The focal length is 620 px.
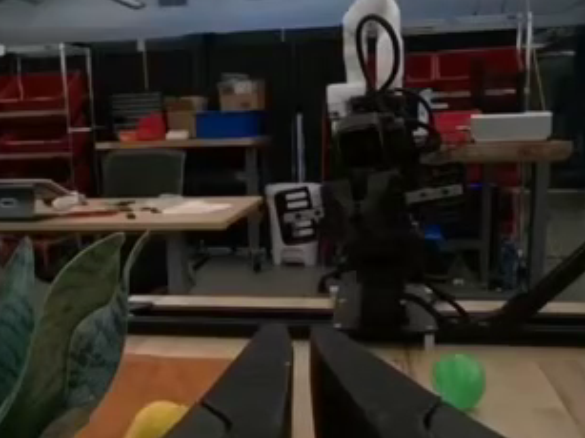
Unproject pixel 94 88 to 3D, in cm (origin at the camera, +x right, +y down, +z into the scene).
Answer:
(-168.5, -110.2, 517.2)

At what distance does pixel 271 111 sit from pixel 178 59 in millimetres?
908

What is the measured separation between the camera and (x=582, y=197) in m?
5.34

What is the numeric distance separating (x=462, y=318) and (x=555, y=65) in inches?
197.74

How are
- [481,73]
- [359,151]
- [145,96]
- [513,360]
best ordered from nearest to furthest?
[359,151] → [513,360] → [481,73] → [145,96]

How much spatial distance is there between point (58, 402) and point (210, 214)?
2.35m

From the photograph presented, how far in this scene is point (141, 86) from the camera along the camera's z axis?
513.8 cm

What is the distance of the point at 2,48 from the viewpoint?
17.049ft

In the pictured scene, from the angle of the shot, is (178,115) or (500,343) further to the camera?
(178,115)

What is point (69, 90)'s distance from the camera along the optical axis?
5.08 meters

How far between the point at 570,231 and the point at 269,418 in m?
4.82

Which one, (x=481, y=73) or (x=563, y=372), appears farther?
(x=481, y=73)

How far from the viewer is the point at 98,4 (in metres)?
5.24

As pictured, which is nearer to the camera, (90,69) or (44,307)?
(44,307)

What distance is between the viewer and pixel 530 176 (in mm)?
2502

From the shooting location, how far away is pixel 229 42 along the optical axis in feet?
16.31

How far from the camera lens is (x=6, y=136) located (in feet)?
16.58

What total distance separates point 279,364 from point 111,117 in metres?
5.27

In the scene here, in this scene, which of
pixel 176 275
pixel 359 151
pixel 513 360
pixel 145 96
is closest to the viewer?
pixel 359 151

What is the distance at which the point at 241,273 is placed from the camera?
4.05 meters

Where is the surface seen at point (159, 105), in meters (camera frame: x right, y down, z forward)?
(-1.100, -0.922, 5.033)

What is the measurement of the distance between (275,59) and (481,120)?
2700 millimetres

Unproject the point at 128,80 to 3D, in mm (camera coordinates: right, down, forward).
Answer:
(-1382, -1153, 5147)
